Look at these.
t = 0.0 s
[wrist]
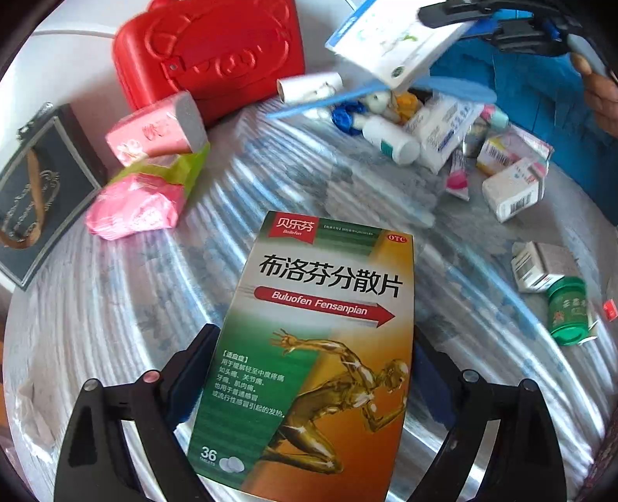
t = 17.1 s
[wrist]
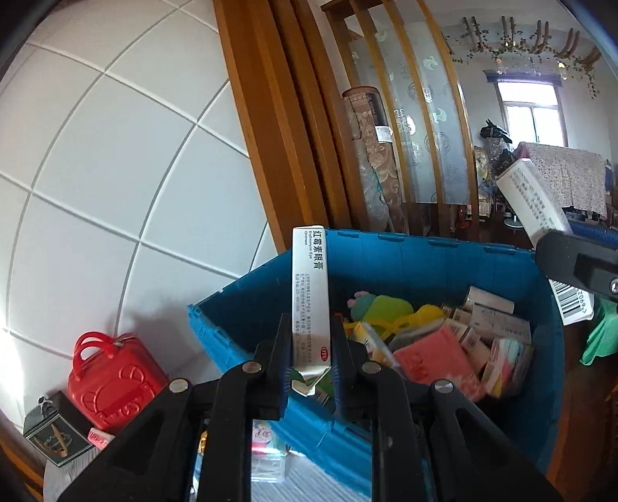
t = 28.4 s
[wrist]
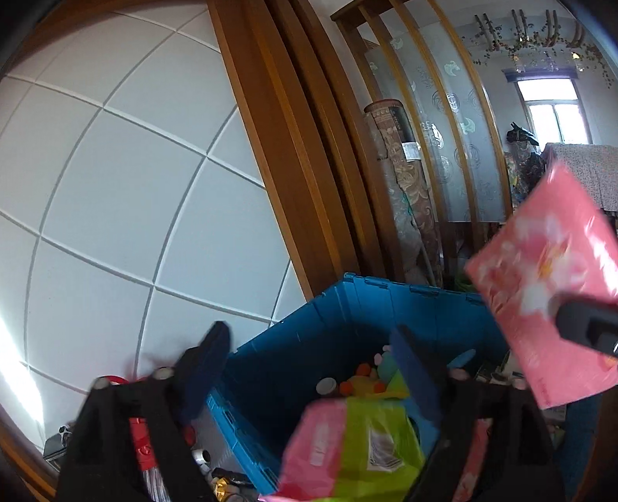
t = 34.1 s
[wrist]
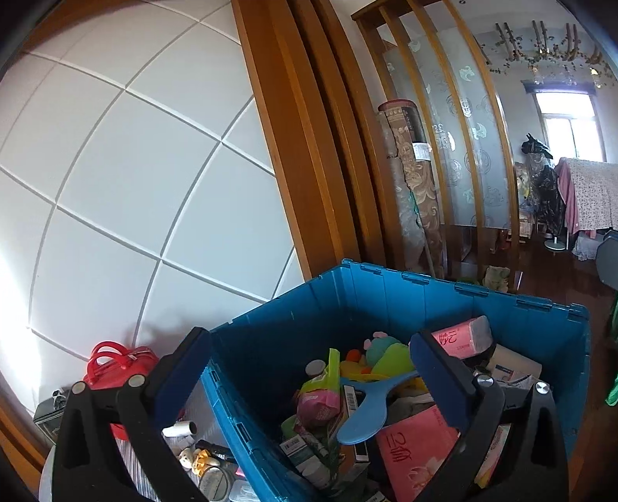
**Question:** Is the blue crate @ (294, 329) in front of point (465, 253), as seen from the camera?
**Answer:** yep

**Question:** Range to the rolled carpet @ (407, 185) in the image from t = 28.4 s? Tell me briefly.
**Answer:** Roughly 1040 mm.

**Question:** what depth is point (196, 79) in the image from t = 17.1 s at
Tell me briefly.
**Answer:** The depth is 601 mm.

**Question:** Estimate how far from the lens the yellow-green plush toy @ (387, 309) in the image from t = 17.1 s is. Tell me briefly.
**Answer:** Approximately 427 mm.

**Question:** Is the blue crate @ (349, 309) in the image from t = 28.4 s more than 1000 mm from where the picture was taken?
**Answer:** nope

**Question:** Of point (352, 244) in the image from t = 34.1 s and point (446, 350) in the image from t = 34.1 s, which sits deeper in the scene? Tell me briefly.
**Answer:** That would be point (352, 244) in the image from t = 34.1 s.

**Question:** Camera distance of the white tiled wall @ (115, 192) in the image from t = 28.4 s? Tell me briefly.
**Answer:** That's 488 mm.

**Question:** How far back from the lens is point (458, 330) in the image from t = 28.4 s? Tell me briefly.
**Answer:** Close to 347 mm.

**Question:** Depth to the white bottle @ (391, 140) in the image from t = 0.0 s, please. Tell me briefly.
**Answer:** 201 mm.

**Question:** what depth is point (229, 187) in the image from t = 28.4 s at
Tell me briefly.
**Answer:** The depth is 707 mm.

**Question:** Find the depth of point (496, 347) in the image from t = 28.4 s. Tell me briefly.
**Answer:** That's 287 mm.

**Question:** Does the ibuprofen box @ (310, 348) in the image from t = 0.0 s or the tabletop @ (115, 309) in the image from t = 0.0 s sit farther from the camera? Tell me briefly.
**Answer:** The tabletop lies farther out.

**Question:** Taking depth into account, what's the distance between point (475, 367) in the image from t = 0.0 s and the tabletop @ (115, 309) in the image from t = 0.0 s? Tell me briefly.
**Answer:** It's about 275 mm.

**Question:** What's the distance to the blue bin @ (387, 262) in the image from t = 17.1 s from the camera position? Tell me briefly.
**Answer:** Roughly 510 mm.

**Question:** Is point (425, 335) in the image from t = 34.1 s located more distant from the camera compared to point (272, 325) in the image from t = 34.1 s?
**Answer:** nope

